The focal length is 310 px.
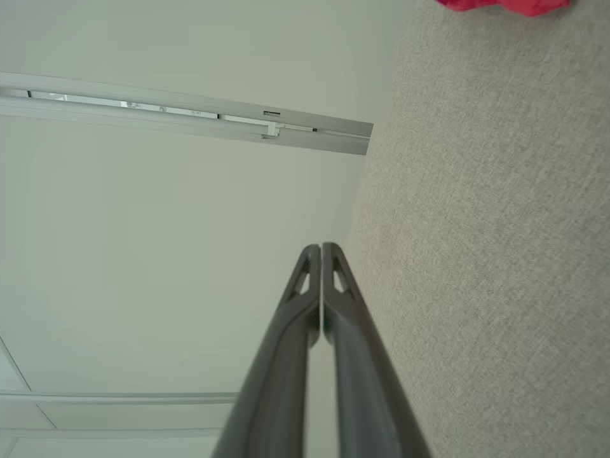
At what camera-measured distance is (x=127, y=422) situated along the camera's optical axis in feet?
3.56

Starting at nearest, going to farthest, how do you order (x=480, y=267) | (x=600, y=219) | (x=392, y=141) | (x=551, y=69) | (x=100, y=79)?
(x=600, y=219), (x=551, y=69), (x=480, y=267), (x=392, y=141), (x=100, y=79)

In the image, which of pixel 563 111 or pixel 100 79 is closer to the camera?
pixel 563 111

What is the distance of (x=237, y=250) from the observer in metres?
0.81

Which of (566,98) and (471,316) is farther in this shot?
(471,316)

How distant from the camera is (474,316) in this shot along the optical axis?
181mm

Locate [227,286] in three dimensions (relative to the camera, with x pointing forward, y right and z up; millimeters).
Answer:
(857, -210, -157)

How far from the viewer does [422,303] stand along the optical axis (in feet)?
0.76

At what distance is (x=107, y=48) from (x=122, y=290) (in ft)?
1.83

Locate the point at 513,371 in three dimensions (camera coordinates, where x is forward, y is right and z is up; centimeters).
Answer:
(15.3, 10.5, -7.2)

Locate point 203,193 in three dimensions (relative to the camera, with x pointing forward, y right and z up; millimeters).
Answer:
(716, -231, 81)

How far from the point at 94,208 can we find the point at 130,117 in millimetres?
228

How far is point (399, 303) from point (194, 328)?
31.31 inches

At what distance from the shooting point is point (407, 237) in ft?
0.86

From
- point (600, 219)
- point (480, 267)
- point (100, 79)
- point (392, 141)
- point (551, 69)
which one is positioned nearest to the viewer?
point (600, 219)

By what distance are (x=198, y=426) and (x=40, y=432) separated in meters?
0.51

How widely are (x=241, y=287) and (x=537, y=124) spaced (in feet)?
2.63

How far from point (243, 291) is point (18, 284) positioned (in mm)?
548

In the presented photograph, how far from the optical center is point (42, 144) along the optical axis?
0.61m

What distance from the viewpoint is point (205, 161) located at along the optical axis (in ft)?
2.24

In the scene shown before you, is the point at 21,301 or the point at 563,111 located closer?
the point at 563,111

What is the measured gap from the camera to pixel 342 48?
607mm

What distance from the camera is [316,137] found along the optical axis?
69.1 cm
